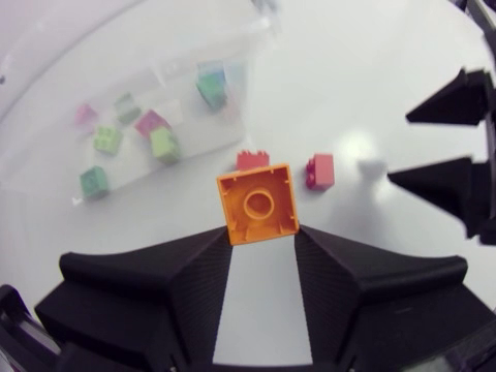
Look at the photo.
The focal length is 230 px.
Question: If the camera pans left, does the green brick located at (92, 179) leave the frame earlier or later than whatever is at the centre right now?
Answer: Later.

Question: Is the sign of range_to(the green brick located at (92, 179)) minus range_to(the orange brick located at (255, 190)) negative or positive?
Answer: Positive.

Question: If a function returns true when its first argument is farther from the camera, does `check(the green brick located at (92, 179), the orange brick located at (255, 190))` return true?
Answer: Yes.

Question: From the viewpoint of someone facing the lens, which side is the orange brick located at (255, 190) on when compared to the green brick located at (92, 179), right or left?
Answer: Left.

